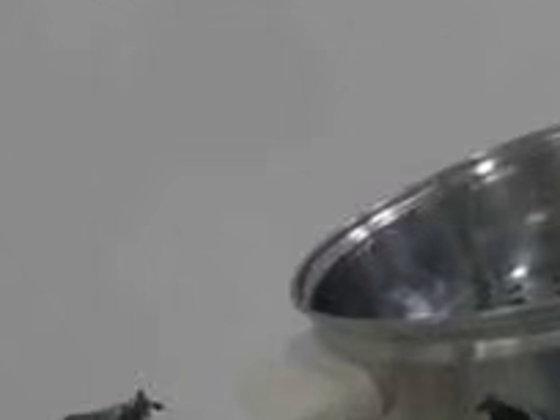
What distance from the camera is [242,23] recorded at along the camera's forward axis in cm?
65.0

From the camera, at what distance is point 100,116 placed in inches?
25.09

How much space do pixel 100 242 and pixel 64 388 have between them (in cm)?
11.1

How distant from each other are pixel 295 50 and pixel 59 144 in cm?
18.3

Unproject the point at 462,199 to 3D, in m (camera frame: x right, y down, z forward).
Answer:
(0.100, -0.006, 0.501)

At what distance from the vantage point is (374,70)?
2.219ft

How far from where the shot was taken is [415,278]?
0.480 m

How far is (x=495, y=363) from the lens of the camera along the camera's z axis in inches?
12.32

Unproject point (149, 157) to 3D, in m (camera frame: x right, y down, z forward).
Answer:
(-0.094, -0.038, 0.649)

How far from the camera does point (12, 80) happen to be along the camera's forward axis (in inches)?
24.42

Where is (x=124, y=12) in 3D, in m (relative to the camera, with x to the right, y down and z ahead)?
(-0.109, -0.138, 0.631)

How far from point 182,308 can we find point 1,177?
0.529ft

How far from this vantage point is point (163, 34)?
0.639 metres

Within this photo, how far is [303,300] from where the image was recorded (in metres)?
0.403

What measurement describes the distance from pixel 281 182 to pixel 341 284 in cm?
23.5

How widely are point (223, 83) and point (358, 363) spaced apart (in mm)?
337

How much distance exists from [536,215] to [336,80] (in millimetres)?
225

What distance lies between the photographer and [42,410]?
2.165 ft
